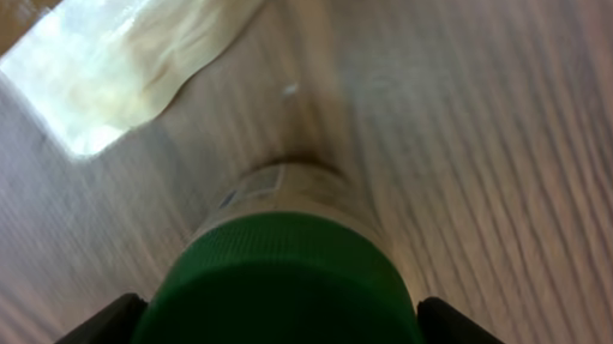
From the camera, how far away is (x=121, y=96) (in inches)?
5.23

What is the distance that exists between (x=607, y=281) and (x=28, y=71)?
0.256 m

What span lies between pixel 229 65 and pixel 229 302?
10.0cm

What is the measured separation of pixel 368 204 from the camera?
0.164 metres

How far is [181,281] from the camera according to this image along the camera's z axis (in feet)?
0.219

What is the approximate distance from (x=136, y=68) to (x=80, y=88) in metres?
0.025

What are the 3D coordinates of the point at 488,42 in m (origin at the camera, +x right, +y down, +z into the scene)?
(0.066, -0.047, 0.144)

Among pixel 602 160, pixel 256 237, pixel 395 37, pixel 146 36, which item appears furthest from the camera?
pixel 602 160

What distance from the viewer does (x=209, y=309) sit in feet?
0.214

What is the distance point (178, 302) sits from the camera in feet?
0.216

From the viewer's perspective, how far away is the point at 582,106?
0.154 metres

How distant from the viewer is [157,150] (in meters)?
0.152

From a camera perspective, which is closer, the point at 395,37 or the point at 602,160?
the point at 395,37

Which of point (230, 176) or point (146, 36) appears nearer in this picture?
point (146, 36)

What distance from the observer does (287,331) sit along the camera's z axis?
65 millimetres

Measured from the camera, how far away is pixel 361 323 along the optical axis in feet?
0.217

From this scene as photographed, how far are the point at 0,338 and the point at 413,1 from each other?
0.234m

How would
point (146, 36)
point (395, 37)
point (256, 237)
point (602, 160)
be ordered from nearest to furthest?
point (256, 237)
point (146, 36)
point (395, 37)
point (602, 160)

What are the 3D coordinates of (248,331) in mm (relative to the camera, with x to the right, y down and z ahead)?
(-10, 27, 65)

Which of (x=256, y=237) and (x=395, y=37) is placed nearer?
(x=256, y=237)

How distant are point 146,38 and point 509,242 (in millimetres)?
165

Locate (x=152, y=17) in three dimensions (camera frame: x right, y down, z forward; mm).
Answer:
(-46, -46, 115)

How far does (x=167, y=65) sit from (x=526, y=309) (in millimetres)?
190
